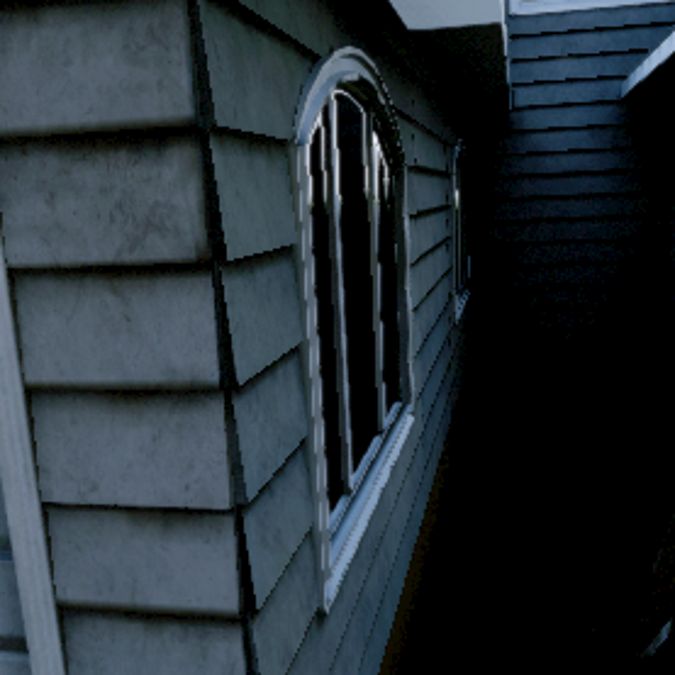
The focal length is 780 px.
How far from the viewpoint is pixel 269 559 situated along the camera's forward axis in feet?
5.73

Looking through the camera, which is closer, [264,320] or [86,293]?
[86,293]

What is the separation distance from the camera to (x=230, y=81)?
157 centimetres

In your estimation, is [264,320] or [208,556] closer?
[208,556]

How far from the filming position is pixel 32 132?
5.01 feet

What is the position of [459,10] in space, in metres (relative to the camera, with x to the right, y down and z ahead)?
(0.59, -1.56, 3.83)

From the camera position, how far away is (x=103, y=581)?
1.69m

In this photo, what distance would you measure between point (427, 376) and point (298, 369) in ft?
9.38

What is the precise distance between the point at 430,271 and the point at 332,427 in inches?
103

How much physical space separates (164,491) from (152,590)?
0.24 m

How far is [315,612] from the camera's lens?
2172 mm

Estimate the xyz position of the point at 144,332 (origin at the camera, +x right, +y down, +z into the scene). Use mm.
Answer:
(-381, -5, 1562)

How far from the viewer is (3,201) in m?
1.58

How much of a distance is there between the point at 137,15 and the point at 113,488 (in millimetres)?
925

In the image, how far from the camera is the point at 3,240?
5.20 ft

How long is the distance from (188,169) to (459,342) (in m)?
6.29

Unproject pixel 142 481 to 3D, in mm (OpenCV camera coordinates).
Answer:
(-404, 304, 1620)

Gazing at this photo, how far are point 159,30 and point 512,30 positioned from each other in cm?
813

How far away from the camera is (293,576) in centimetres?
196

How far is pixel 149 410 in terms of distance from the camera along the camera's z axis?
1.60m
